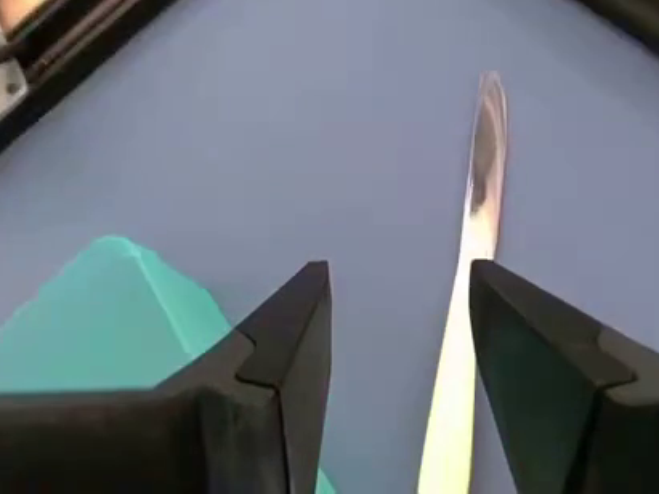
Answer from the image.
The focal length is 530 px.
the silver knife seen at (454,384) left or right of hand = right
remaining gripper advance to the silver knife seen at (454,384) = 9.0 cm
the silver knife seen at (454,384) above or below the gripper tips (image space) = below
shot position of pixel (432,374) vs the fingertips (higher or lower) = lower
